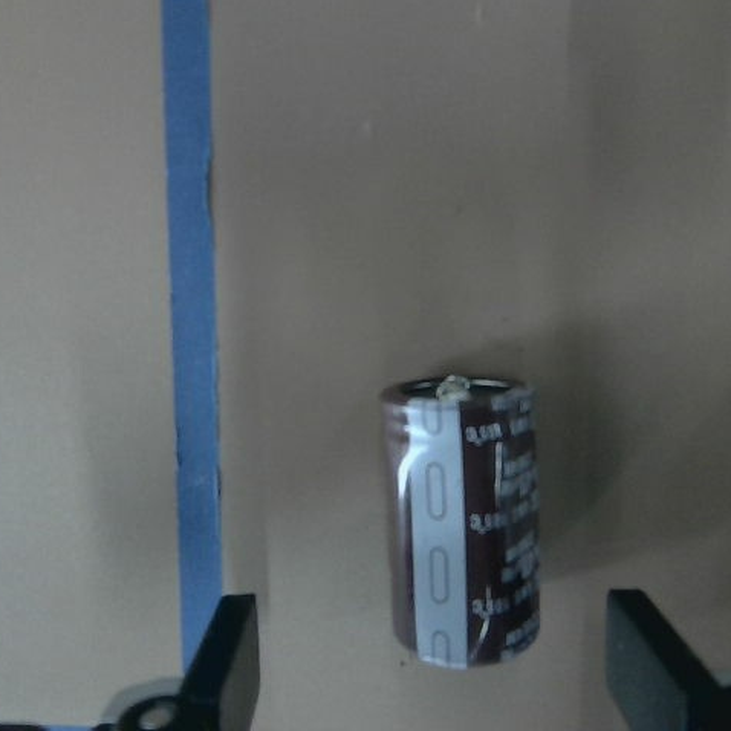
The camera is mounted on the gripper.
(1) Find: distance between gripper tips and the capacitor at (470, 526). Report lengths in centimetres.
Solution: 4.4
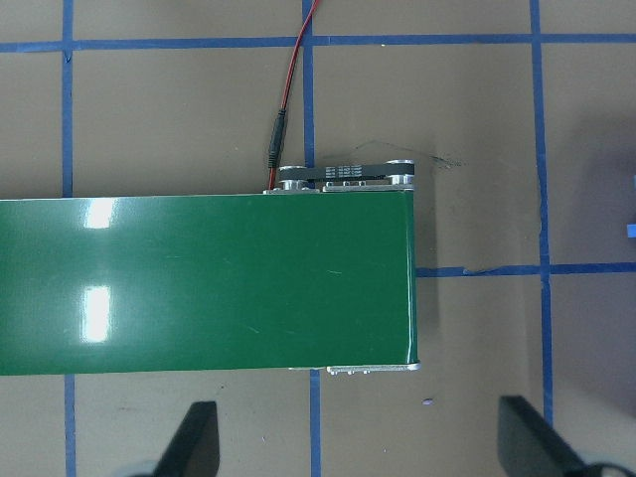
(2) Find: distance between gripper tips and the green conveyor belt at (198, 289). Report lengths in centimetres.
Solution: 26.6
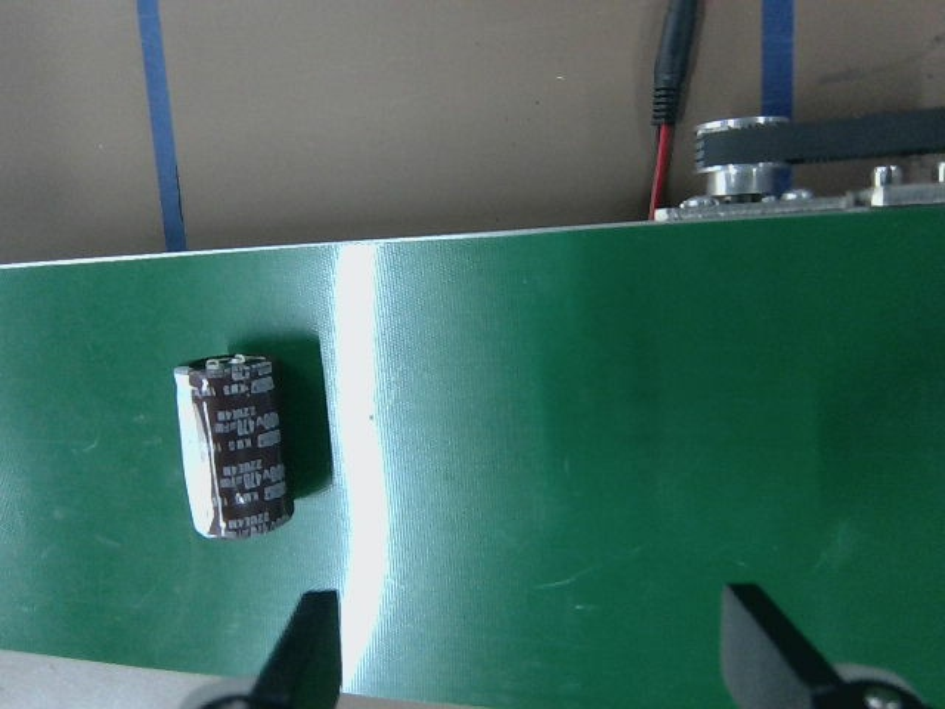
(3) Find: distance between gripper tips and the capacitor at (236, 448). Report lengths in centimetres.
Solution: 10.4
